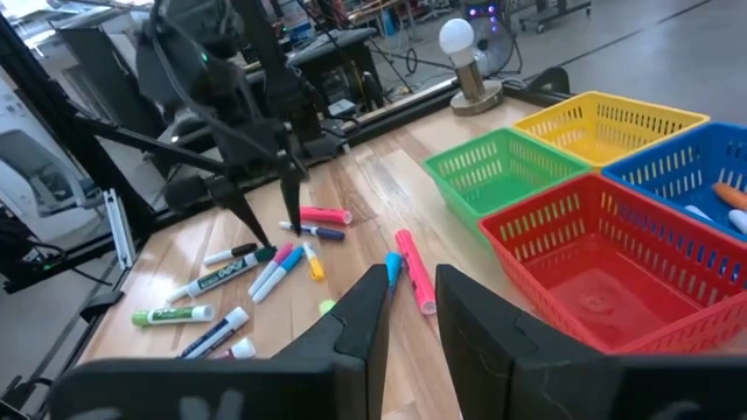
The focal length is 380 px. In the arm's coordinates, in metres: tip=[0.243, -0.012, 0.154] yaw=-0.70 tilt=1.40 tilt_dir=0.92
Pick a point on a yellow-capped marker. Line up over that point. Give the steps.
Yellow-capped marker: pixel (318, 272)
Going straight down, the gripper lands: below the picture
Offset right in the picture ≈ -0.129 m
Offset up in the picture ≈ 0.245 m
Picture right, in the arm's axes = (cos(yaw), sin(yaw)) = (cos(-0.70), sin(-0.70)) = (0.765, -0.644)
Picture up, in the arm's axes = (-sin(yaw), cos(yaw)) = (0.644, 0.765)
Move = offset right × picture right + offset up × picture up = -0.129 × (0.765, -0.644) + 0.245 × (0.644, 0.765) = (0.059, 0.271) m
New position = tip + move = (0.243, -0.012) + (0.059, 0.271) = (0.302, 0.259) m
Length of the move = √(0.059² + 0.271²) = 0.277 m
Lined up before moving (within 0.02 m)? 0.277 ≥ 0.02, so no
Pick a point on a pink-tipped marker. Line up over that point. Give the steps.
Pink-tipped marker: pixel (284, 251)
Going straight down, the gripper lands: below the picture
Offset right in the picture ≈ -0.183 m
Offset up in the picture ≈ 0.306 m
Picture right, in the arm's axes = (cos(yaw), sin(yaw)) = (cos(-0.70), sin(-0.70)) = (0.765, -0.644)
Picture up, in the arm's axes = (-sin(yaw), cos(yaw)) = (0.644, 0.765)
Move = offset right × picture right + offset up × picture up = -0.183 × (0.765, -0.644) + 0.306 × (0.644, 0.765) = (0.057, 0.352) m
New position = tip + move = (0.243, -0.012) + (0.057, 0.352) = (0.300, 0.340) m
Length of the move = √(0.057² + 0.352²) = 0.357 m
Lined up before moving (within 0.02 m)? 0.357 ≥ 0.02, so no
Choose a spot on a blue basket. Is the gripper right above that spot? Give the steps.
Blue basket: pixel (672, 173)
Going straight down, the gripper lands: below the picture
Offset right in the picture ≈ 0.222 m
Offset up in the picture ≈ 0.217 m
Picture right, in the arm's axes = (cos(yaw), sin(yaw)) = (cos(-0.70), sin(-0.70)) = (0.765, -0.644)
Picture up, in the arm's axes = (-sin(yaw), cos(yaw)) = (0.644, 0.765)
Move = offset right × picture right + offset up × picture up = 0.222 × (0.765, -0.644) + 0.217 × (0.644, 0.765) = (0.310, 0.023) m
New position = tip + move = (0.243, -0.012) + (0.310, 0.023) = (0.553, 0.011) m
Length of the move = √(0.310² + 0.023²) = 0.311 m
Lined up (within 0.02 m)? 0.311 ≥ 0.02, so no
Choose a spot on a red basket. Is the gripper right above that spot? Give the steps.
Red basket: pixel (628, 274)
Going straight down, the gripper lands: below the picture
Offset right in the picture ≈ 0.145 m
Offset up in the picture ≈ 0.142 m
Picture right, in the arm's axes = (cos(yaw), sin(yaw)) = (cos(-0.70), sin(-0.70)) = (0.765, -0.644)
Picture up, in the arm's axes = (-sin(yaw), cos(yaw)) = (0.644, 0.765)
Move = offset right × picture right + offset up × picture up = 0.145 × (0.765, -0.644) + 0.142 × (0.644, 0.765) = (0.202, 0.015) m
New position = tip + move = (0.243, -0.012) + (0.202, 0.015) = (0.445, 0.003) m
Length of the move = √(0.202² + 0.015²) = 0.203 m
Lined up (within 0.02 m)? 0.203 ≥ 0.02, so no
